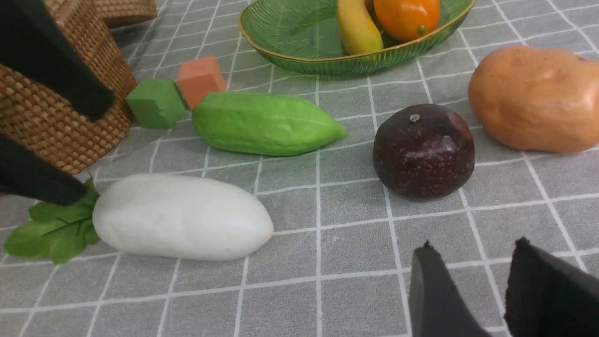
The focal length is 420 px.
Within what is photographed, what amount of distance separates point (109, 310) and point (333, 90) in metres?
0.256

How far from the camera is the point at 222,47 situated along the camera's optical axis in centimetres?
51.8

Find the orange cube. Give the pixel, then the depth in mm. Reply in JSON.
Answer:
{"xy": [201, 80], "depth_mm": 405}

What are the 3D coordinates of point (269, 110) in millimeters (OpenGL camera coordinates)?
(-29, 49, -317)

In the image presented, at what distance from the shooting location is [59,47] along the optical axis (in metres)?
0.233

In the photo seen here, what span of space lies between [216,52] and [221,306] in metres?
0.345

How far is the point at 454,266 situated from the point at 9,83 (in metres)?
0.344

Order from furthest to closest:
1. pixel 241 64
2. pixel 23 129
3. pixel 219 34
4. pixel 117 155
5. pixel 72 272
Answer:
pixel 219 34
pixel 241 64
pixel 117 155
pixel 23 129
pixel 72 272

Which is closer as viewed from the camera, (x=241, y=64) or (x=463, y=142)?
(x=463, y=142)

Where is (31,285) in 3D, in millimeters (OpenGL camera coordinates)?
(-197, -78, -303)

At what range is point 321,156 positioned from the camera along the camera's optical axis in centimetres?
33.5

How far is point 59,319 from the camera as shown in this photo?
0.904 ft

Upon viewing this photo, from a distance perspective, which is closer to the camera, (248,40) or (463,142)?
(463,142)

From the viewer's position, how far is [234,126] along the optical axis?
1.071 feet

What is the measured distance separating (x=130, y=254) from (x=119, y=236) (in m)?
0.034

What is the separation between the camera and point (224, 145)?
0.344 m

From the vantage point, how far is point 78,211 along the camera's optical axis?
0.315m

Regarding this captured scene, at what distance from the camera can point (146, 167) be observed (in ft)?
1.222
